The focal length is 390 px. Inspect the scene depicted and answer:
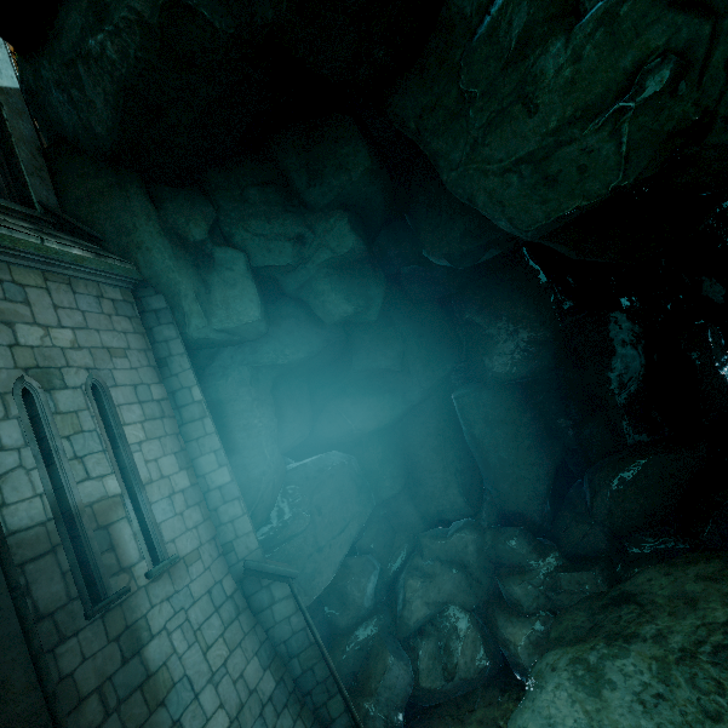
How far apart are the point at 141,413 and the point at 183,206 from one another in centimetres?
434

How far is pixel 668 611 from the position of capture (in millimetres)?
5519

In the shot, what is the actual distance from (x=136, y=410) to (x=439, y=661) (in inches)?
497

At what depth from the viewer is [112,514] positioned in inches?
210

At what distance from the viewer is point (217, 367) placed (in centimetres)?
860

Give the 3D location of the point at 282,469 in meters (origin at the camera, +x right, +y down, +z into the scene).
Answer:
(-2.09, 2.70, 9.88)

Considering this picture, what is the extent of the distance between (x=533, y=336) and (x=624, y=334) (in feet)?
9.24

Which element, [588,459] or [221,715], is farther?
[588,459]

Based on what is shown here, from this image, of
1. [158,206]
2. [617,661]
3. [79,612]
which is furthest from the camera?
[158,206]

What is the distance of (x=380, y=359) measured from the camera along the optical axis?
42.6ft

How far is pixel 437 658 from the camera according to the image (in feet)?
41.6

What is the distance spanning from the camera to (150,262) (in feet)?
24.7

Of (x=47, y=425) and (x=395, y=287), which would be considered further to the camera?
(x=395, y=287)

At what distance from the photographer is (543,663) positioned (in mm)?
5573

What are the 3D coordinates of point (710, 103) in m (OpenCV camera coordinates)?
(4.10, -3.08, 4.68)

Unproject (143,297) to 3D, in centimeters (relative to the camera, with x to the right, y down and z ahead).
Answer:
(-432, -131, 755)

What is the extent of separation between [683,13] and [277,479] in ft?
33.1

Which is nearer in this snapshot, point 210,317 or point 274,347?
point 210,317

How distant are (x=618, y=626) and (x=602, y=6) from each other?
8323 mm

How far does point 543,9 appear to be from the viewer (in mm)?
5401

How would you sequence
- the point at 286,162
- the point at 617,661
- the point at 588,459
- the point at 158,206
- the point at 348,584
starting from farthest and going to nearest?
the point at 588,459
the point at 348,584
the point at 286,162
the point at 158,206
the point at 617,661

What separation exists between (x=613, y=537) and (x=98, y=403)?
14880mm

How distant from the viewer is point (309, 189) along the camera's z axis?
8.63 m
